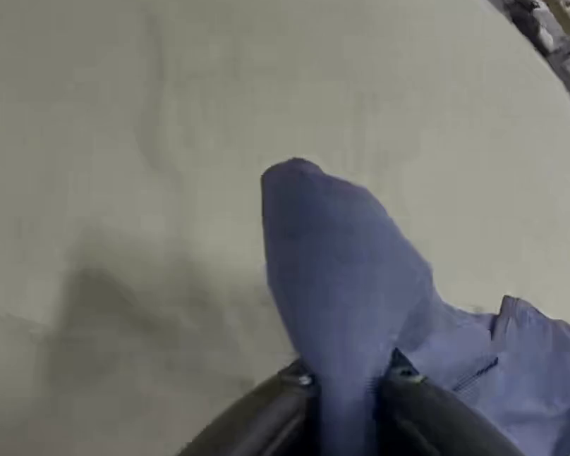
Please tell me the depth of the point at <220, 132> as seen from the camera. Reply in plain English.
Around 9.6 inches.

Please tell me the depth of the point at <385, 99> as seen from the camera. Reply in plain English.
Around 14.4 inches.

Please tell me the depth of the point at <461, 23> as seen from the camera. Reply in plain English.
Around 25.0 inches.

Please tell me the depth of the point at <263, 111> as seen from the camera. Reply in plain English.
Around 10.7 inches.

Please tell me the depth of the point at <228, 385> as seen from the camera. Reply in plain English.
Around 7.7 inches.

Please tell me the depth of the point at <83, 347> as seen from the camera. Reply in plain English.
Around 6.5 inches.

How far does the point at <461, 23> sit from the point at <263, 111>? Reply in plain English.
Roughly 23.0 inches in a straight line.

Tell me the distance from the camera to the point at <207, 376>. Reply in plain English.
The point at <207, 376> sits about 7.6 inches away.

